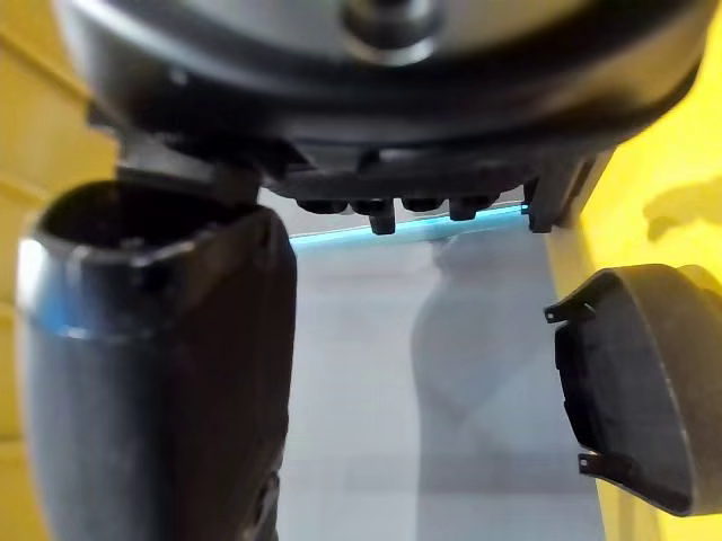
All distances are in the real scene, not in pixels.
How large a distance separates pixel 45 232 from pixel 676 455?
194mm

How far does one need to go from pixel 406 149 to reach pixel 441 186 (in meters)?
0.019

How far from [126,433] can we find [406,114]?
57 mm

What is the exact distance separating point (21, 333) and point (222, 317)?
23 millimetres

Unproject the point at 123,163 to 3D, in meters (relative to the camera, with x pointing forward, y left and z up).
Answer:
(0.054, 0.039, 0.018)

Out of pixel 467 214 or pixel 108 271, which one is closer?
pixel 108 271

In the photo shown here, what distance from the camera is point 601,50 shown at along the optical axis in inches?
1.78

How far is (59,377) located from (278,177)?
1.77 inches

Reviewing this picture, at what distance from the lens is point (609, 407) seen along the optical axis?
0.684 ft

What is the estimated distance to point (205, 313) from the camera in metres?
0.048

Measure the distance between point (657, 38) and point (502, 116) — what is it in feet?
0.070

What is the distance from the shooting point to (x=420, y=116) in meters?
0.052

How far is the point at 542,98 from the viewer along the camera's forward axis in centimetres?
4.9

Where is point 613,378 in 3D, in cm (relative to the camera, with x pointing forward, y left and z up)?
(19.7, -14.0, -5.8)

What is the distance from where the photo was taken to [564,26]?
0.141 ft

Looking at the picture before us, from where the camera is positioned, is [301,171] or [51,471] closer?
[51,471]

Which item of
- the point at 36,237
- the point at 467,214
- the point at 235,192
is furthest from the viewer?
the point at 467,214

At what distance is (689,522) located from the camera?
0.520 feet

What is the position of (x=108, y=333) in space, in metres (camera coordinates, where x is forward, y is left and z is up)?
(0.040, 0.030, -0.006)

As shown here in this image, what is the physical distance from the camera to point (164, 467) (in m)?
0.044

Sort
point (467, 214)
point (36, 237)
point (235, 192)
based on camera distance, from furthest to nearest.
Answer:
point (467, 214), point (235, 192), point (36, 237)

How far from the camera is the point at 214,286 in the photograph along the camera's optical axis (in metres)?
0.050
